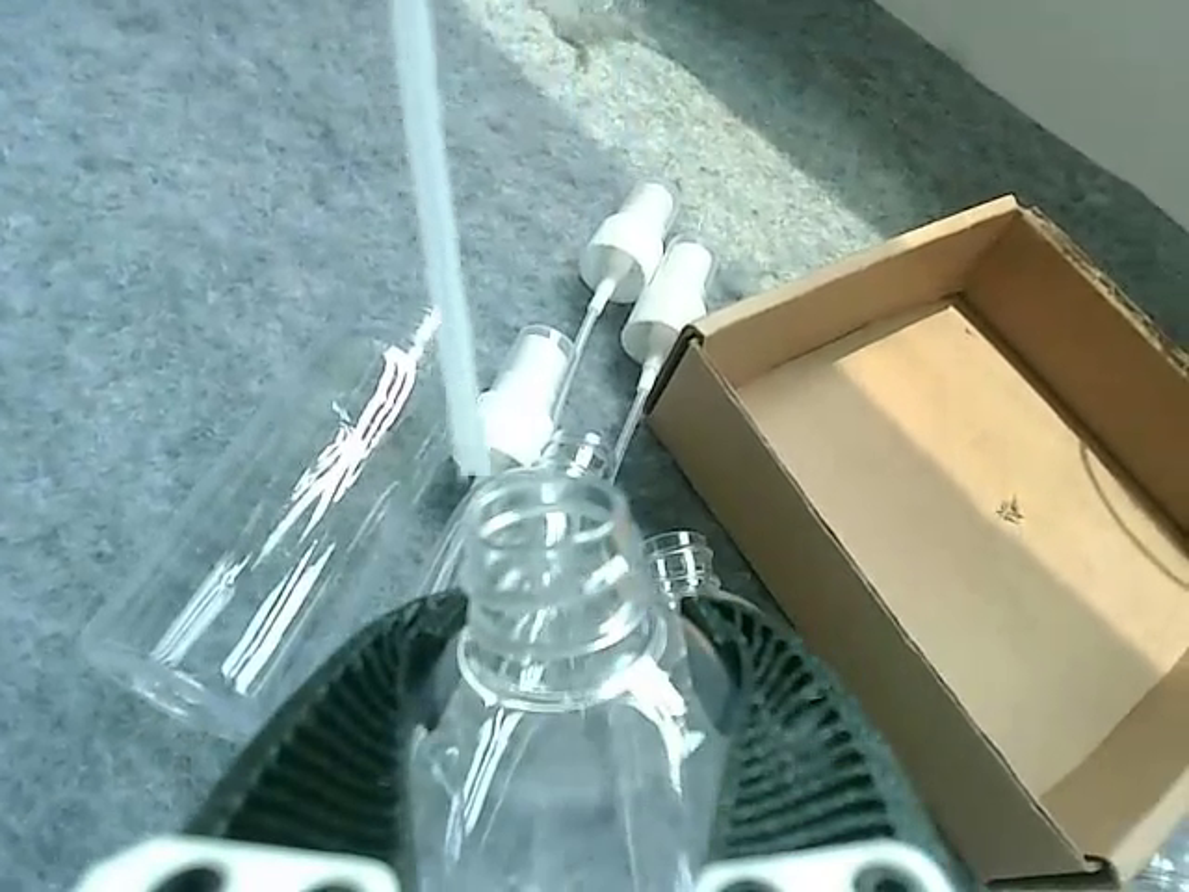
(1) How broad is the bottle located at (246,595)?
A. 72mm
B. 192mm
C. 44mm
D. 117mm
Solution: C
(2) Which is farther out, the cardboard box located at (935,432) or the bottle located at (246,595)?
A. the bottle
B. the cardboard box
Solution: B
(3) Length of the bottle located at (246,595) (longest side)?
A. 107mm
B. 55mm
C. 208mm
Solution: A
